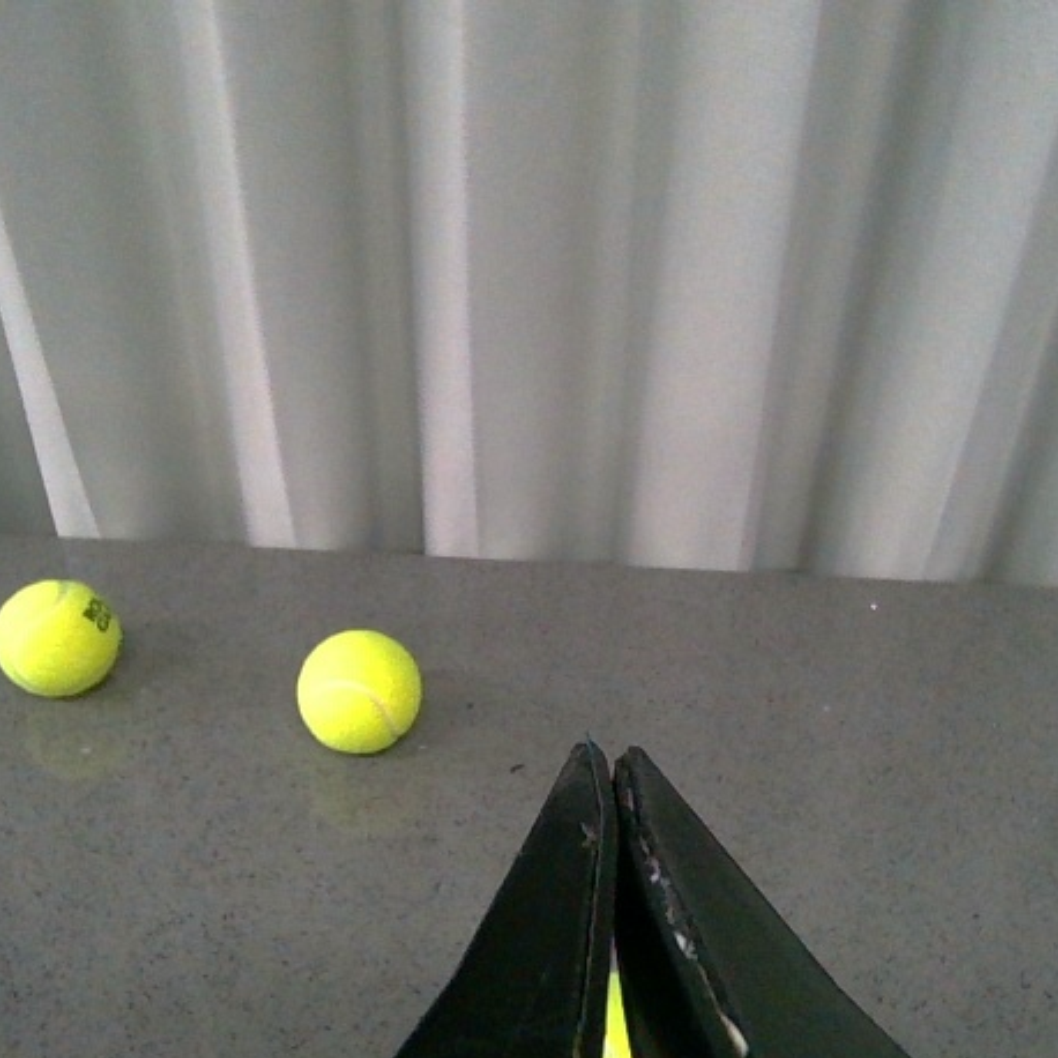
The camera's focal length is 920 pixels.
What's the depth of the yellow tennis ball near column 361, row 680 in this frame, in cm?

48.6cm.

What's the yellow tennis ball near column 361, row 680's width, in cm?

Something like 6.6cm.

